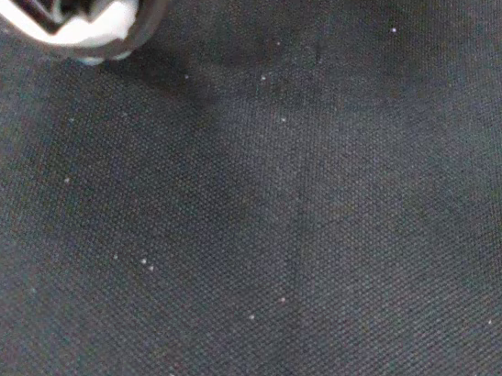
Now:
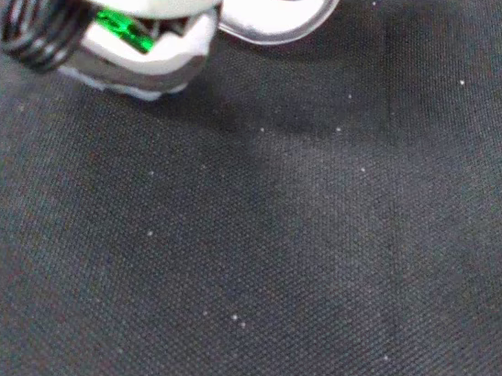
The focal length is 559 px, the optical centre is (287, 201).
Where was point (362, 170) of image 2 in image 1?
[283, 120]
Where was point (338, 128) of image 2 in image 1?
[263, 77]
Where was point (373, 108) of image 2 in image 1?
[301, 56]
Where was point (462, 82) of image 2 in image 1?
[394, 29]
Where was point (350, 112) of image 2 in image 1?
[277, 59]
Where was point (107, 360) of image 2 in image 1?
[21, 300]
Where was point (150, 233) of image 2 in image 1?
[66, 179]
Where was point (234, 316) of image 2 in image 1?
[144, 261]
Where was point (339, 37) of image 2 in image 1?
out of view
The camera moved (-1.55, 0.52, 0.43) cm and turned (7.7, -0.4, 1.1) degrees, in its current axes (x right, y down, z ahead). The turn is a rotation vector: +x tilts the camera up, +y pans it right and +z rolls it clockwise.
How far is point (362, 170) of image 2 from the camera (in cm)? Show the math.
Match in image 1: (283, 120)
Lens distortion: small
Without the rotation = (283, 120) rotated by (-7.7, 0.4, -1.1) degrees = (286, 196)
Parallax in x = 286 − 362 = -76 px
Pixels from centre = 286 − 287 = -1 px
Depth = (focal length × move right − pixels from centre × move ahead) ÷ parallax = (559 × (-1.55) − (-1) × 0.43) ÷ (-76) = (-866.45 − (-0.43)) ÷ (-76) = -866.02 ÷ (-76) = 11.4 cm
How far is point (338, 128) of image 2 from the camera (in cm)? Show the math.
Match in image 1: (263, 77)
Lens distortion: small
Without the rotation = (263, 77) rotated by (-7.7, 0.4, -1.1) degrees = (266, 154)
Parallax in x = 266 − 338 = -72 px
Pixels from centre = 266 − 287 = -21 px
Depth = (focal length × move right − pixels from centre × move ahead) ÷ parallax = (559 × (-1.55) − (-21) × 0.43) ÷ (-72) = (-866.45 − (-9.03)) ÷ (-72) = -857.42 ÷ (-72) = 11.9 cm
